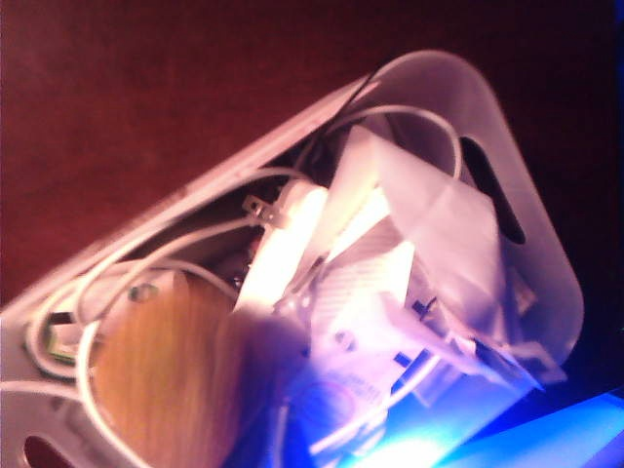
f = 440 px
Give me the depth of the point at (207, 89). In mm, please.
~222 millimeters.
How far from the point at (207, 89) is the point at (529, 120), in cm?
~19.3 centimeters.
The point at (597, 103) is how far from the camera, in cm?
~28.4 centimeters.
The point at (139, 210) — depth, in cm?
~22.3 centimeters.
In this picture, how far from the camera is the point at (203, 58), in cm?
~21.9 centimeters.
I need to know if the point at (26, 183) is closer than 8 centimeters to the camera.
Nope.
